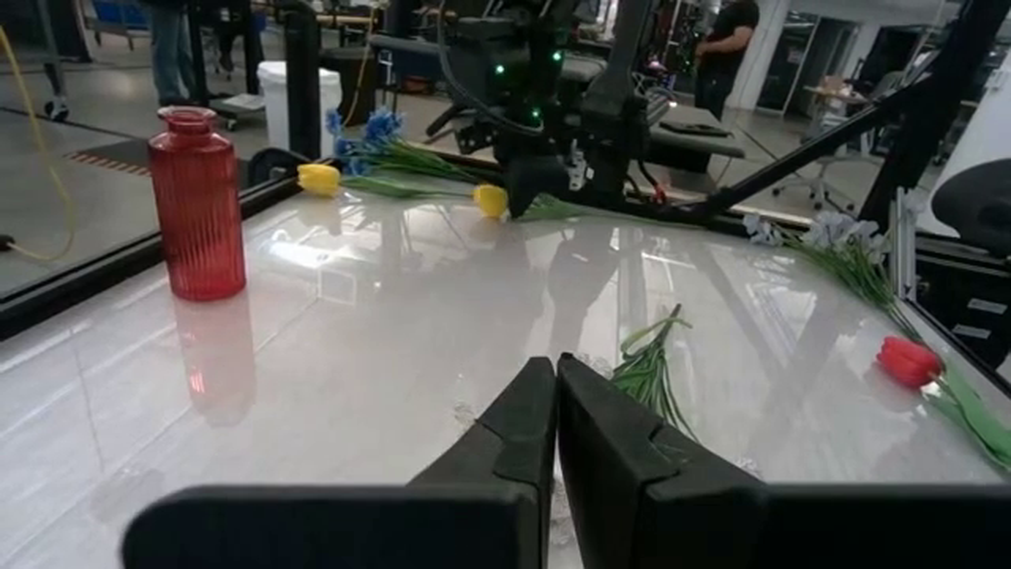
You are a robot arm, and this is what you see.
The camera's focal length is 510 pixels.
- Length of the red vase (longest side)?
- approximately 137 millimeters
